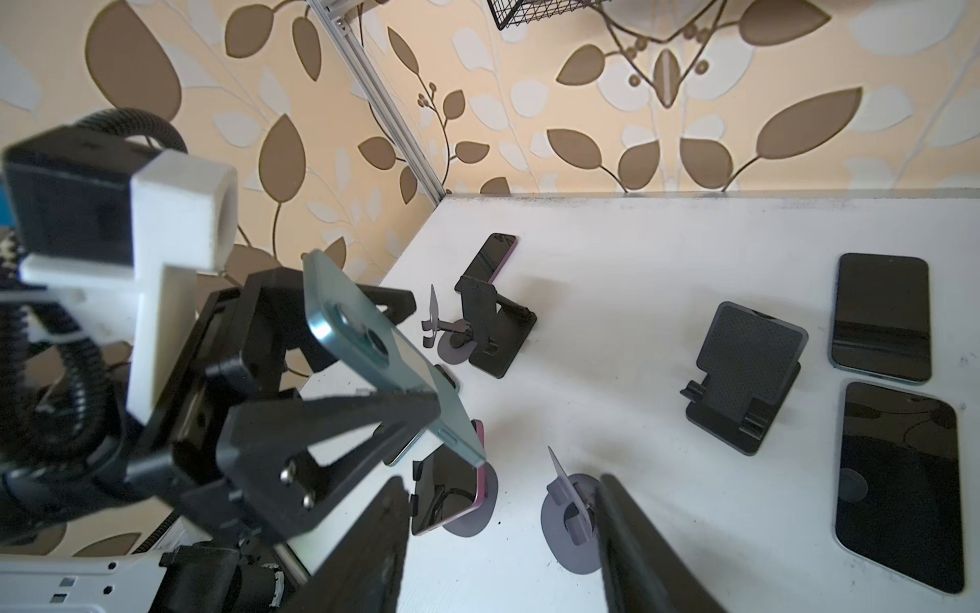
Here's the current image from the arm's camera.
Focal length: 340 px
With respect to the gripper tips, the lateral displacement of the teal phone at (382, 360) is 51 millimeters to the left.
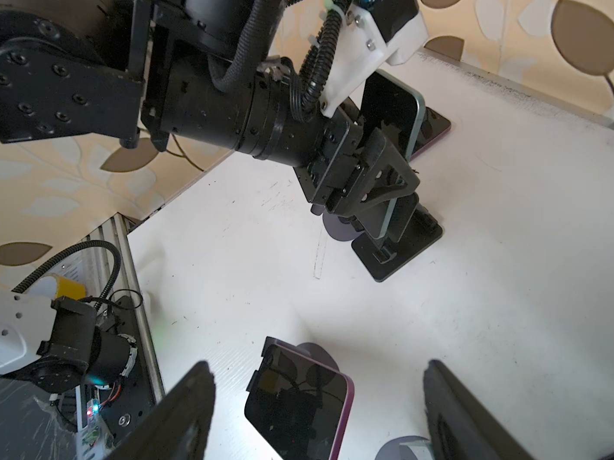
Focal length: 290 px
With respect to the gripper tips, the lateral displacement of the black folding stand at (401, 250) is 115 millimeters to the right.
